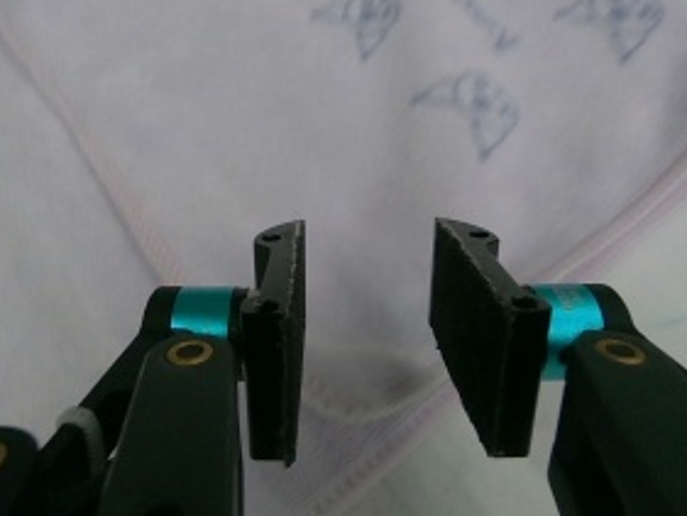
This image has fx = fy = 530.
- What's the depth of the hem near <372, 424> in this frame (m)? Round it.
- The hem near <372, 424> sits about 0.12m away.
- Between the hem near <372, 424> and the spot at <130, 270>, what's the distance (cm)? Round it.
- My estimate is 7cm.
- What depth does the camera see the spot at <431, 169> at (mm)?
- Its depth is about 151mm.
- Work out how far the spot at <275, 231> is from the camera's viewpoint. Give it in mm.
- The camera is 103mm from the spot at <275, 231>.
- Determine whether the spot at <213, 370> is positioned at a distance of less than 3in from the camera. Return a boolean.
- true
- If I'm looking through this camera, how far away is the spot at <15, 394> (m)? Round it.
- Roughly 0.13m from the viewpoint.
